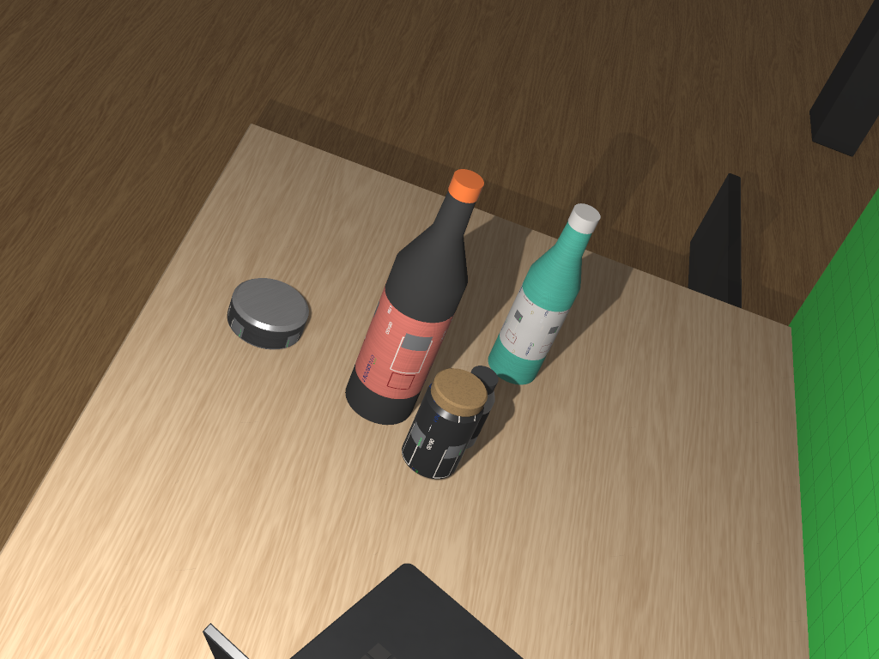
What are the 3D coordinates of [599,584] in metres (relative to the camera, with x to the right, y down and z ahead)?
(0.161, 0.257, 1.348)

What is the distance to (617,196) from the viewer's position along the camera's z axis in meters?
3.297

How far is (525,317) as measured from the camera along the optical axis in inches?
58.19

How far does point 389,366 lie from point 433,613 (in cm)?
26.2

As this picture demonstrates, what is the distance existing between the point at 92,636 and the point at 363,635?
23.5 centimetres

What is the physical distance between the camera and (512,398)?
151.6cm

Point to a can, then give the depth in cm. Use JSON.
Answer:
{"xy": [267, 313], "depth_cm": 143.7}

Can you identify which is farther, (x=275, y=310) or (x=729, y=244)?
(x=729, y=244)

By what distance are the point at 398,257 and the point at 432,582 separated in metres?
0.316

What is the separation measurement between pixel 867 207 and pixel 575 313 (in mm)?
391

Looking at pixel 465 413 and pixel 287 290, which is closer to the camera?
pixel 465 413

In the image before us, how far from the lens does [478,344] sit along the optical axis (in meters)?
1.567

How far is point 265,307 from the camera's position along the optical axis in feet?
4.735

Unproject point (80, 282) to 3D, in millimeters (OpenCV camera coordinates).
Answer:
(-663, -86, 2473)

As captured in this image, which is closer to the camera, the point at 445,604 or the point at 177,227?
the point at 445,604

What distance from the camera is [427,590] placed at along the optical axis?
125.7 centimetres

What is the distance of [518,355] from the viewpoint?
1.508 metres

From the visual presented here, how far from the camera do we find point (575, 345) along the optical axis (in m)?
1.624
